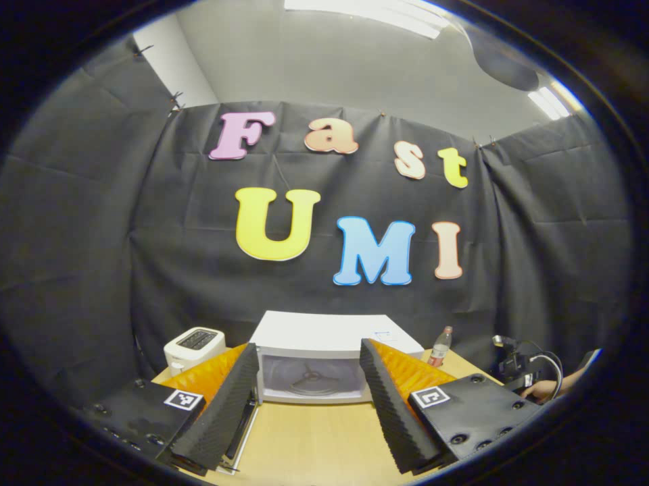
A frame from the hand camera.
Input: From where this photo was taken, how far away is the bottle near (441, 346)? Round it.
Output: 64 centimeters.
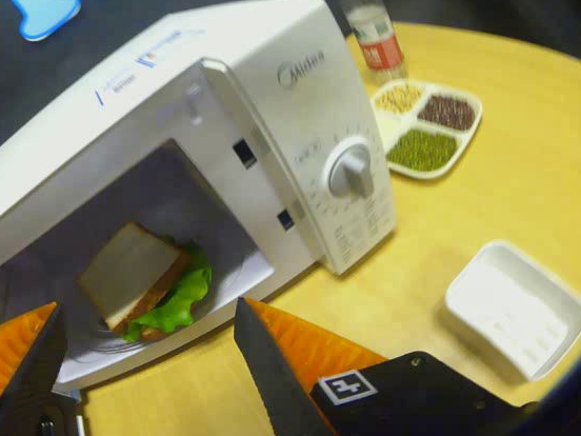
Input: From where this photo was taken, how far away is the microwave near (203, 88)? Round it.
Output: 16 centimeters.
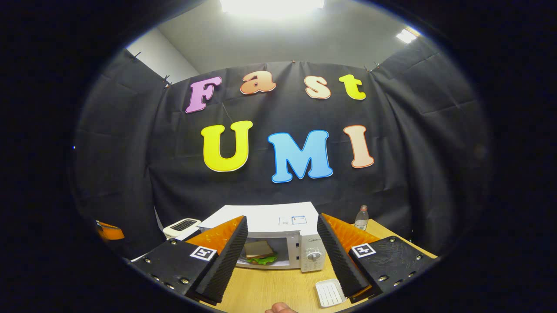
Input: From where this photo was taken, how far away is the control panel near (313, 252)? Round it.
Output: 32 centimeters.
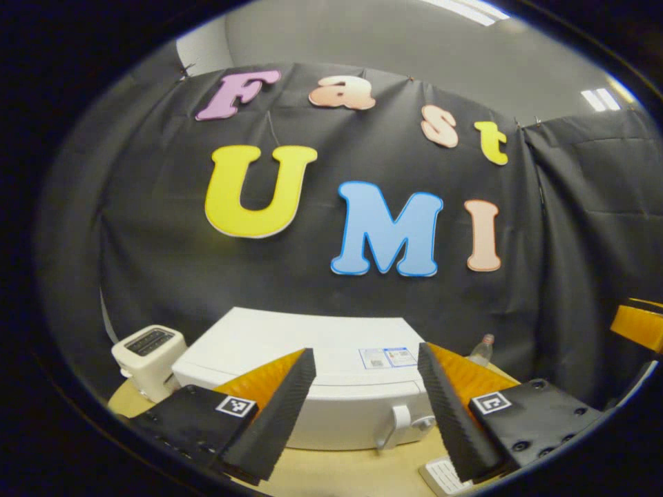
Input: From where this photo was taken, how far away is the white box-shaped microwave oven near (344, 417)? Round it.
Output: 22 centimeters.
